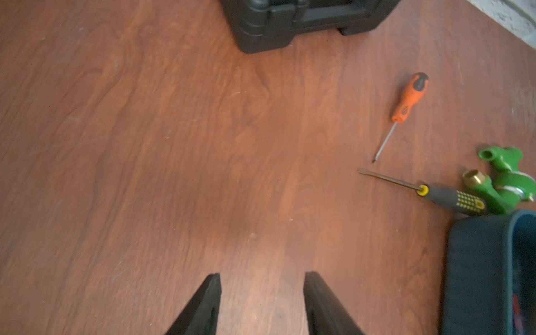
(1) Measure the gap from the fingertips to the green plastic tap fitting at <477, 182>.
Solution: 36.9 centimeters.
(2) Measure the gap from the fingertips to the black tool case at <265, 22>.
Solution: 21.6 centimeters.
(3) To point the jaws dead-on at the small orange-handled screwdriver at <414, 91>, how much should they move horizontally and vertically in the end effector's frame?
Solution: 21.7 centimeters to the right, 6.2 centimeters up.
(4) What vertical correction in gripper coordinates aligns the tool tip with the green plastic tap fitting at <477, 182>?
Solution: 5.2 centimeters down.
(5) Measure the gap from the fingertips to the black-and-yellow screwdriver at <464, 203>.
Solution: 31.6 centimeters.
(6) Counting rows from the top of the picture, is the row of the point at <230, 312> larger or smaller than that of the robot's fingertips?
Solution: Larger.
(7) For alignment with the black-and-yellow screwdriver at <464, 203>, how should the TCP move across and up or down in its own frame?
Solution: 27.3 centimeters to the right, 6.4 centimeters down.
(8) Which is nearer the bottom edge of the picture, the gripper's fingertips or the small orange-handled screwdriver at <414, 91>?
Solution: The gripper's fingertips.
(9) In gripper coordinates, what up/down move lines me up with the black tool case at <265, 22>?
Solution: 12.8 centimeters up.
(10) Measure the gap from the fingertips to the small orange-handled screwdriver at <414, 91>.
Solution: 32.0 centimeters.
